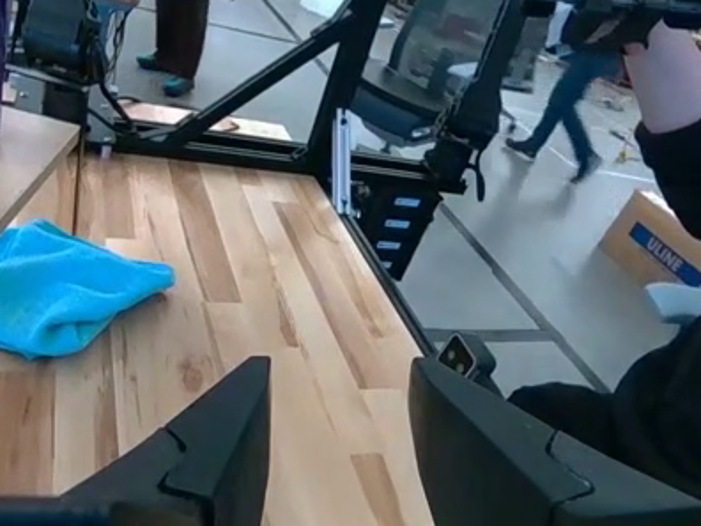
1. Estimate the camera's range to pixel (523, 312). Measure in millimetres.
2547 mm, roughly.
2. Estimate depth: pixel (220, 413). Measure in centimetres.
Depth: 7.7 cm.
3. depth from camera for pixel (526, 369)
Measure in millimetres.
Estimated at 2208 mm.
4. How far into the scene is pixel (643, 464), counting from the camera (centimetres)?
That's 69.1 cm.
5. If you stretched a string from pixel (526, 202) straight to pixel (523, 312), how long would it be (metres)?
Roughly 1.275 m.
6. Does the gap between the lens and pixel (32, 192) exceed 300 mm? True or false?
true
